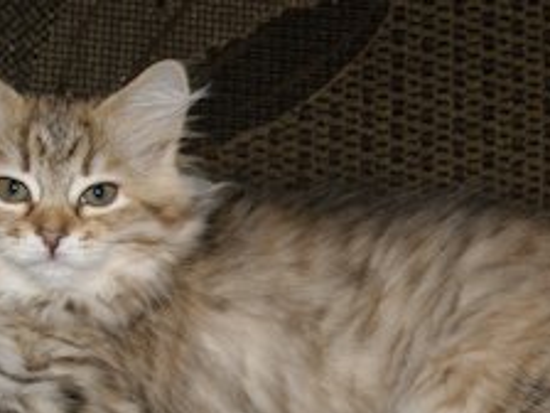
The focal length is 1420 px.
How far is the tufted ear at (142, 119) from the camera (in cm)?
69.5
